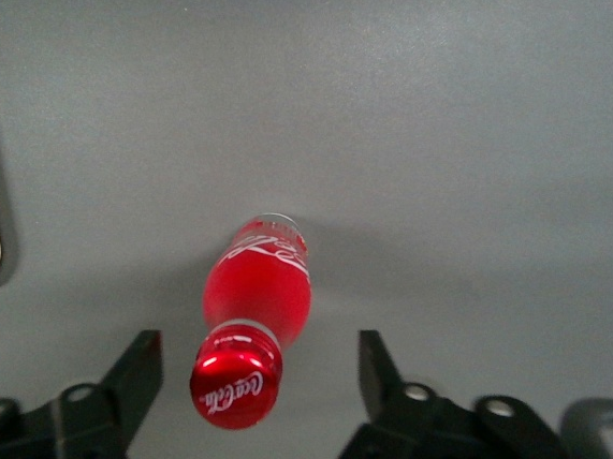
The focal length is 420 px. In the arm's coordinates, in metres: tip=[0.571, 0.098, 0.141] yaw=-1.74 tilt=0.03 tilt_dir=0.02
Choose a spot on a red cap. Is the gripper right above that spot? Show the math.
Red cap: at (238, 365)
Going straight down, the gripper lands at: (254, 344)
Error right in the picture ~ -0.003 m
Error up in the picture ~ 0.009 m, ignoring height (the point only appears below the landing spot because of the viewpoint)
Picture right, in the arm's axes = (cos(yaw), sin(yaw)) = (cos(-1.74), sin(-1.74)) = (-0.168, -0.986)
Picture up, in the arm's axes = (-sin(yaw), cos(yaw)) = (0.986, -0.168)
Move = error right * picture right + error up * picture up = -0.003 * (-0.168, -0.986) + 0.009 * (0.986, -0.168) = (0.009, 0.001) m
New position = tip + move = (0.571, 0.098) + (0.009, 0.001) = (0.580, 0.099) m
Length of the move = sqrt(0.009**2 + 0.001**2) = 0.009 m
Lined up (within 0.02 m)? 0.009 < 0.02, so yes
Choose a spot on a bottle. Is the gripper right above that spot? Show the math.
Bottle: at (258, 292)
Going straight down, the gripper lands at: (254, 344)
Error right in the picture ~ 0.000 m
Error up in the picture ~ 0.015 m
Picture right, in the arm's axes = (cos(yaw), sin(yaw)) = (cos(-1.74), sin(-1.74)) = (-0.168, -0.986)
Picture up, in the arm's axes = (-sin(yaw), cos(yaw)) = (0.986, -0.168)
Move = error right * picture right + error up * picture up = 0.000 * (-0.168, -0.986) + 0.015 * (0.986, -0.168) = (0.015, -0.003) m
New position = tip + move = (0.571, 0.098) + (0.015, -0.003) = (0.586, 0.095) m
Length of the move = sqrt(0.015**2 + (-0.003)**2) = 0.015 m
Lined up (within 0.02 m)? 0.015 < 0.02, so yes
